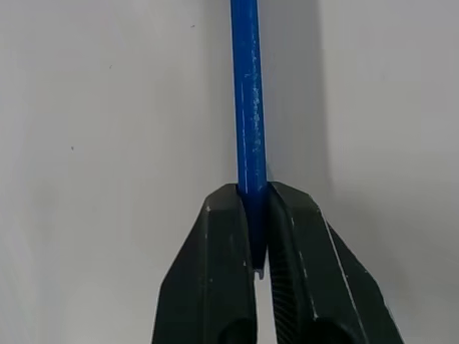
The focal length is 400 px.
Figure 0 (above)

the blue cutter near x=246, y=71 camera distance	9.2 cm
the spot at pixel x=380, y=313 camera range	6.2 cm
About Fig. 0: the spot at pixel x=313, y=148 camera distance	10.0 cm
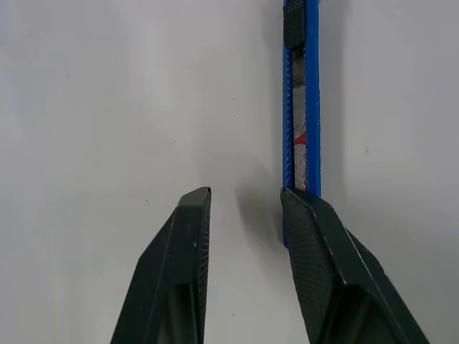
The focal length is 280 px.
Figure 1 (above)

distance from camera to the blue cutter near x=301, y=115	10.4 cm
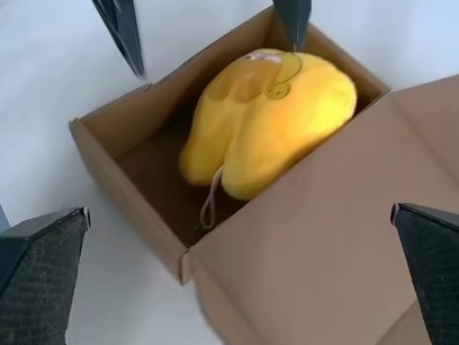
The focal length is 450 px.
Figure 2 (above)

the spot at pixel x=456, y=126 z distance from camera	23.7 cm
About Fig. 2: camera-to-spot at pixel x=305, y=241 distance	19.7 cm
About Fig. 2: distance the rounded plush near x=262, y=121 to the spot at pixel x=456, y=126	10.5 cm
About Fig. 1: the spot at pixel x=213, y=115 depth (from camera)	11.9 cm
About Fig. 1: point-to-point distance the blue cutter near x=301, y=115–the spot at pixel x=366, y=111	2.3 cm
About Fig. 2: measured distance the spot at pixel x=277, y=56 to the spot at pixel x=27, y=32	19.6 cm
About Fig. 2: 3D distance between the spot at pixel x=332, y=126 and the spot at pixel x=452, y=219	14.7 cm
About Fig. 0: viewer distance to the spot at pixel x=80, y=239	12.1 cm
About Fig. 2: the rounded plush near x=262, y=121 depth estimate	22.5 cm
